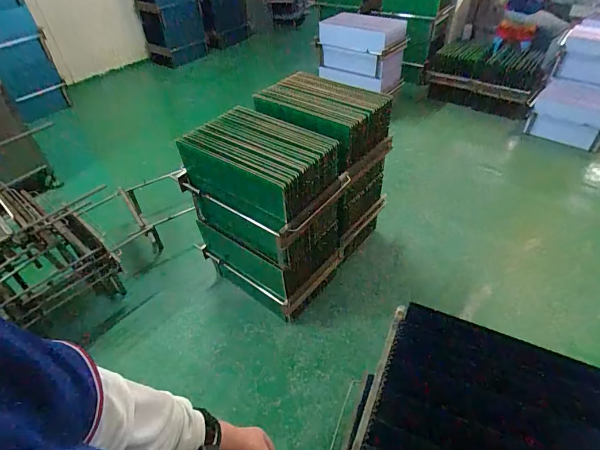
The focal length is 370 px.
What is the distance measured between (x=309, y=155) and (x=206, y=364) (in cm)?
103.8

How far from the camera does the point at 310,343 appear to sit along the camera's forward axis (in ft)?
5.50

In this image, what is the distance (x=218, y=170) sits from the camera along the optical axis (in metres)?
1.36

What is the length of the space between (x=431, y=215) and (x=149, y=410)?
85.67 inches

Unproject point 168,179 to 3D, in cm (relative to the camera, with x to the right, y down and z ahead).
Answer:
(-80.5, -27.6, 224.9)

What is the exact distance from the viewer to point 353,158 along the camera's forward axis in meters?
1.57

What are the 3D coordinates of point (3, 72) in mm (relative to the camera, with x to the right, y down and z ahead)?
(-1755, -902, 2171)

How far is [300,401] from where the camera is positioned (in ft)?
4.89

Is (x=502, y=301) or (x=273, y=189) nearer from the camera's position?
(x=273, y=189)

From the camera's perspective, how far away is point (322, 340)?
1.69m

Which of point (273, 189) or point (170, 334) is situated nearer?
point (273, 189)

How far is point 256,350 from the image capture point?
5.515ft

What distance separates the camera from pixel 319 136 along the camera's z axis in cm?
134.8

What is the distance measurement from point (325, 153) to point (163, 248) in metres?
1.21

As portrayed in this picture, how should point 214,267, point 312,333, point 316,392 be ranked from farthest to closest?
point 214,267, point 312,333, point 316,392

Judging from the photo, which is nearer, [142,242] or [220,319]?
[220,319]

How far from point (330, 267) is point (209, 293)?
63.0 cm

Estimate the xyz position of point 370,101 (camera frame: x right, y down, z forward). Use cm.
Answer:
(29.9, -52.3, 155.8)

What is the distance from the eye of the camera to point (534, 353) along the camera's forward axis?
0.82 meters

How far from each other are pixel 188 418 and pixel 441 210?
217.4cm

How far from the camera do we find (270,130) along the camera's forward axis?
4.555 feet

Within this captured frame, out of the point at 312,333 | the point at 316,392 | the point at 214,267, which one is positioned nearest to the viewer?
the point at 316,392

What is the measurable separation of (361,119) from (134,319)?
1.42 meters
